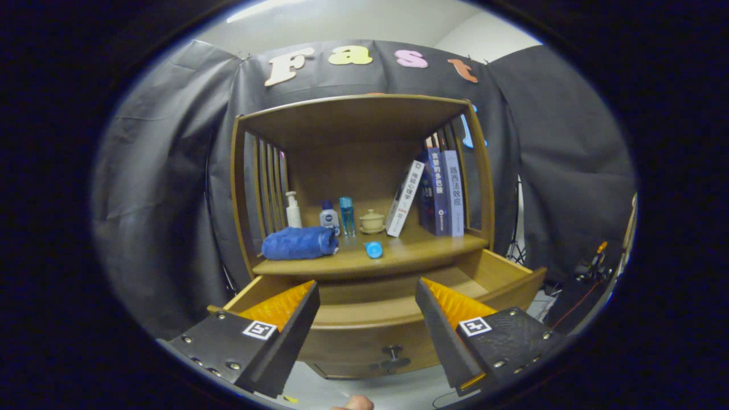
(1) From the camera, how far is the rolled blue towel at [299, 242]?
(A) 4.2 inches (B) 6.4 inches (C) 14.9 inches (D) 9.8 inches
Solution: C
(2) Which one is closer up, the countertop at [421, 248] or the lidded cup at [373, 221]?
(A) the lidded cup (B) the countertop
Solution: B
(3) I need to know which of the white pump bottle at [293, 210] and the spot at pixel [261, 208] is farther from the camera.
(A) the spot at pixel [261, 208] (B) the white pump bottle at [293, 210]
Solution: B
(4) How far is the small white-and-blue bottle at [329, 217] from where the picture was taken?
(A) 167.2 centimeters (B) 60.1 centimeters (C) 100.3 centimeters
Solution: B
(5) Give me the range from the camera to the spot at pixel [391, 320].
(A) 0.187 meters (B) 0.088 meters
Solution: A
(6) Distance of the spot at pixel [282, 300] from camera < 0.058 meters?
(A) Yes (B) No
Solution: B
